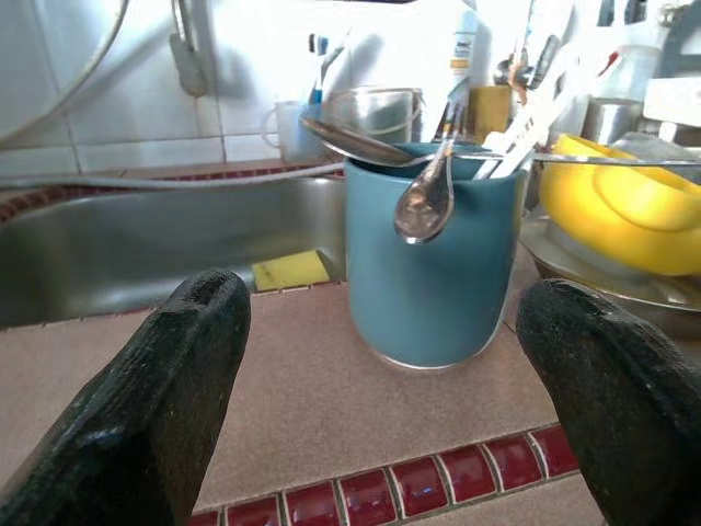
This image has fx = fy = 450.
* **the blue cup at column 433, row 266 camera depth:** 18.3 cm
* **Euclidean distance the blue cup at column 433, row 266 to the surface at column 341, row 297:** 10.7 cm
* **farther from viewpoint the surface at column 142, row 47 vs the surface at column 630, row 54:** The surface at column 630, row 54
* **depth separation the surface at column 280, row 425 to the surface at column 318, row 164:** 42.8 cm
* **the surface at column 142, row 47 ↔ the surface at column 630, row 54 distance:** 74.2 cm
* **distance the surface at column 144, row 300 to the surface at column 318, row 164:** 29.5 cm
